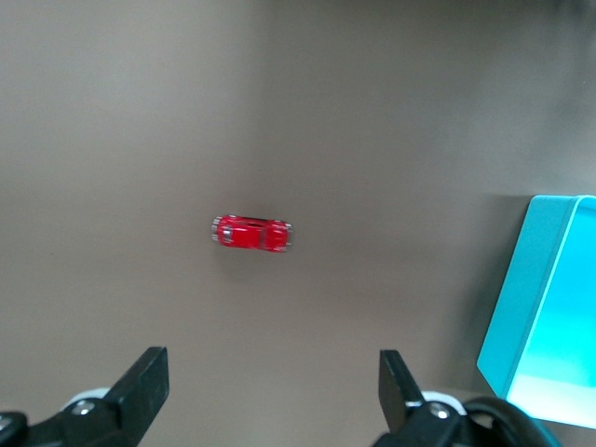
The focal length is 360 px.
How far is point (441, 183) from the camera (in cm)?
54.4
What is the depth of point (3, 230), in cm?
53.9
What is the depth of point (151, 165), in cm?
52.6
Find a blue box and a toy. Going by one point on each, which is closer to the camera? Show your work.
Blue box: at (550, 317), depth ≈ 59.2 cm
Toy: at (251, 234), depth ≈ 50.7 cm
Compare the depths: 50.7 < 59.2
Closer: toy
